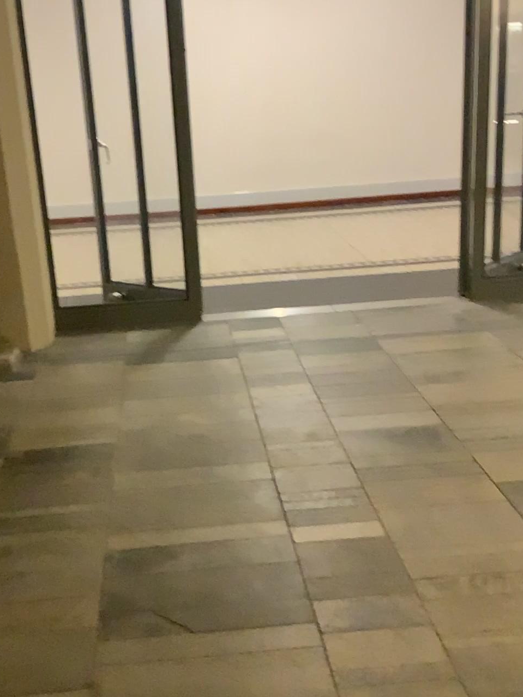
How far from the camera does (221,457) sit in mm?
3382

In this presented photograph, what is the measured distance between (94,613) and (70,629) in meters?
0.09

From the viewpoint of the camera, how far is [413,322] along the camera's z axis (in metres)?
4.84

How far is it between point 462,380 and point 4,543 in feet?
7.13

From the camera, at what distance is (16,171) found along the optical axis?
4.63 metres

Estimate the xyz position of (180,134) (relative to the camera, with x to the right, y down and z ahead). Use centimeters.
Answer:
(-46, -121, 486)

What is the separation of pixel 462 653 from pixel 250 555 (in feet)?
2.39

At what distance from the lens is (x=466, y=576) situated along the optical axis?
2563 millimetres

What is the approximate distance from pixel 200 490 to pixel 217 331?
1.81 meters

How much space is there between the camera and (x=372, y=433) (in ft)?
11.6

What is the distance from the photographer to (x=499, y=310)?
4987 millimetres

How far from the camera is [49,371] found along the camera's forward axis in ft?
14.4

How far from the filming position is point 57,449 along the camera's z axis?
11.5 ft

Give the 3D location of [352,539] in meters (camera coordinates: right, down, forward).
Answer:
(0.28, 0.60, 2.78)

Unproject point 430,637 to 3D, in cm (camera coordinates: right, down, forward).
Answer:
(43, 75, 231)

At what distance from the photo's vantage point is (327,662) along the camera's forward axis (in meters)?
2.23
